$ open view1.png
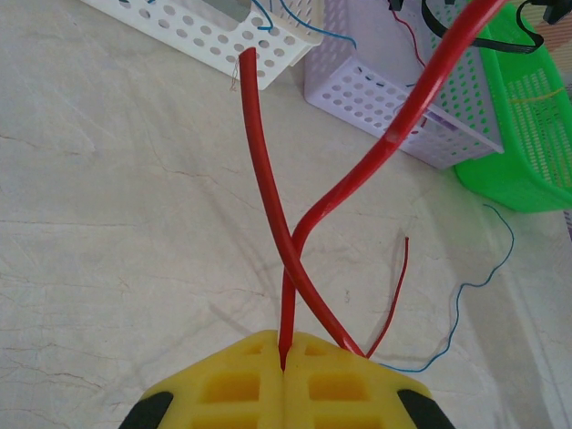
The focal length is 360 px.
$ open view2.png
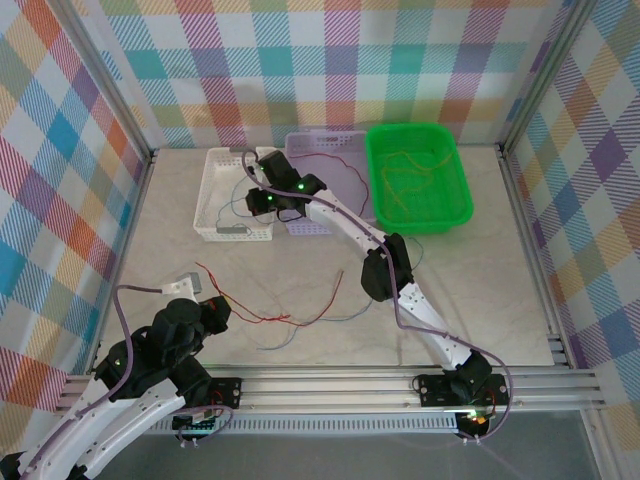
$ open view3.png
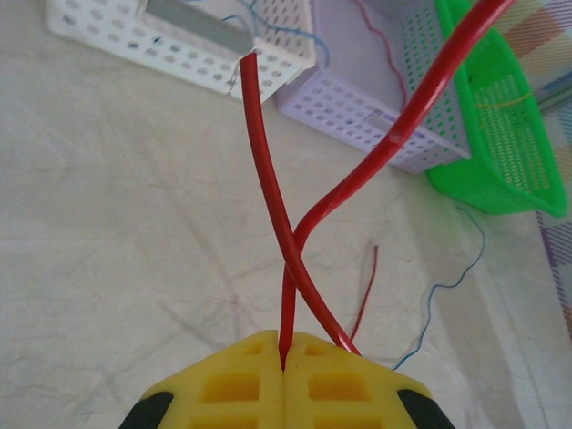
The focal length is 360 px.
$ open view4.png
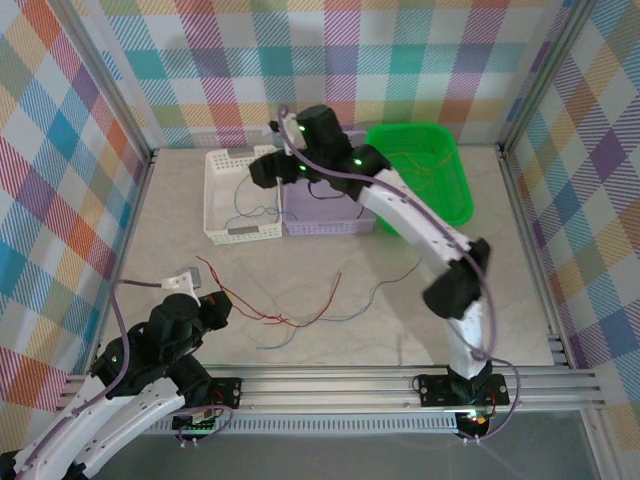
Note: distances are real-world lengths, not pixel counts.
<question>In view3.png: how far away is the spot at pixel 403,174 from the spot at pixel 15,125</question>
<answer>430 mm</answer>
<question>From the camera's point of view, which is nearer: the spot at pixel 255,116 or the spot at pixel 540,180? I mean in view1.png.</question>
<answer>the spot at pixel 255,116</answer>
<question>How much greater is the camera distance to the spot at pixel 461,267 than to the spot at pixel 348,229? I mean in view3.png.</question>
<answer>111 mm</answer>
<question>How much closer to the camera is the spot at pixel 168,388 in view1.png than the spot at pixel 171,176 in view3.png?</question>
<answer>226 mm</answer>
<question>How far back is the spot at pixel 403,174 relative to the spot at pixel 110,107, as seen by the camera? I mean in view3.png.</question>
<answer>216 mm</answer>
